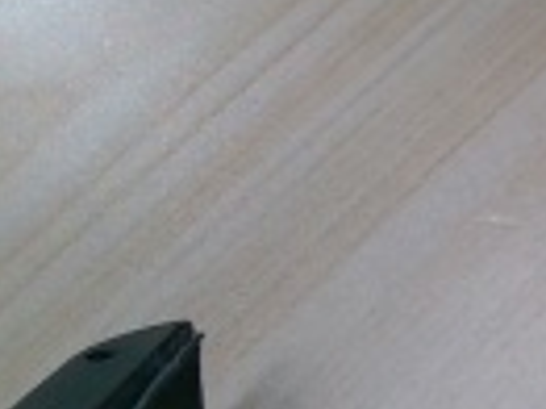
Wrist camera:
Operator: depth of the point at (102, 198)
No need to be exact.
Robot: Around 14 cm.
Operator: From the camera, how far is the point at (77, 269)? No need to be exact.
Robot: Around 13 cm.
Operator: For this image, determine the depth of the point at (281, 356). No need to be exact.
Robot: Around 12 cm.
Operator: What's the distance from my viewpoint to the point at (185, 390)? No need to be exact.
Robot: Around 9 cm.
Operator: Give me the depth of the point at (485, 173). No need to be exact.
Robot: Around 13 cm.
Operator: Report the depth value at the point at (202, 285). No need to be exact.
Robot: Around 12 cm.
Operator: What's the depth to the point at (181, 265)? No need to be exact.
Robot: Around 13 cm.
